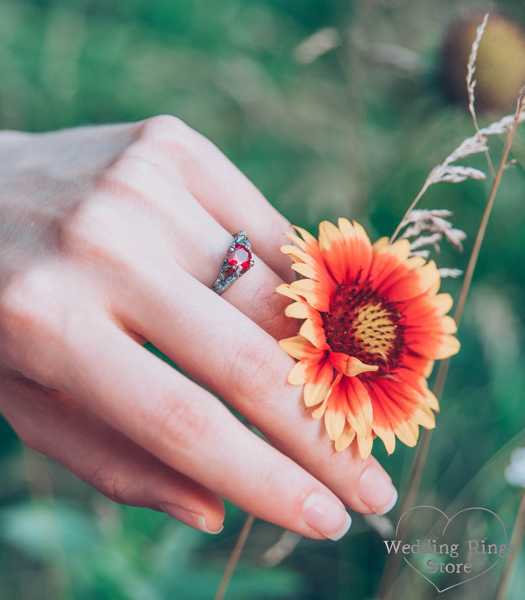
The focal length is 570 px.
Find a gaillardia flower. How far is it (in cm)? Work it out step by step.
Location: (365, 334)
Edges: (342, 218), (388, 452)
Apparent size = √((388 − 342)² + (452 − 218)²) = 238 px
Real size ≈ 6.2 cm
Distance from the camera = focal length × real size ÷ apparent size = 570 × 6.2 ÷ 238 = 14.8 cm
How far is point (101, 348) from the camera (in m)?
0.129
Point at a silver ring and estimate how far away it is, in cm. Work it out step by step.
Location: (234, 263)
Edges: (219, 295), (247, 237)
Apparent size = √((247 − 219)² + (295 − 237)²) = 64 px
Real size ≈ 1.7 cm
Distance from the camera = focal length × real size ÷ apparent size = 570 × 1.7 ÷ 64 = 15.1 cm
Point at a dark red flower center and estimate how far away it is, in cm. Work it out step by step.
Location: (364, 326)
Edges: (336, 293), (397, 364)
Apparent size = √((397 − 336)² + (364 − 293)²) = 94 px
Real size ≈ 2.5 cm
Distance from the camera = focal length × real size ÷ apparent size = 570 × 2.5 ÷ 94 = 15.2 cm
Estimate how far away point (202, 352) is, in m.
0.137
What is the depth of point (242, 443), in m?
0.131
